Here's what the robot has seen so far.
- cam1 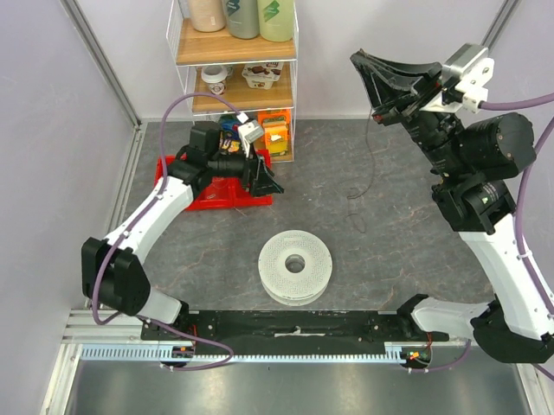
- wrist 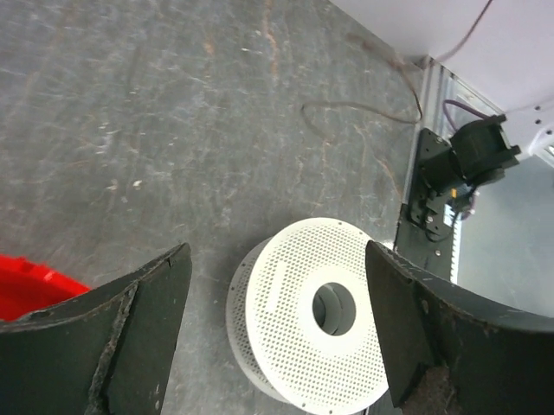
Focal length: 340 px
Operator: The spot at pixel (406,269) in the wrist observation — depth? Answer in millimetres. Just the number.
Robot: 111
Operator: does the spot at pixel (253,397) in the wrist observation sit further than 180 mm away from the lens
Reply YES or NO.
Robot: YES
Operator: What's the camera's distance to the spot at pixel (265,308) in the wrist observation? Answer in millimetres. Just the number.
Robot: 322
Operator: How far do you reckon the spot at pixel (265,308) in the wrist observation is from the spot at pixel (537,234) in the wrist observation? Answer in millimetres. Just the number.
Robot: 645
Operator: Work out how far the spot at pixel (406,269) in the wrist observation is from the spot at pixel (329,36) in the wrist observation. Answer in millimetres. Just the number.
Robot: 588
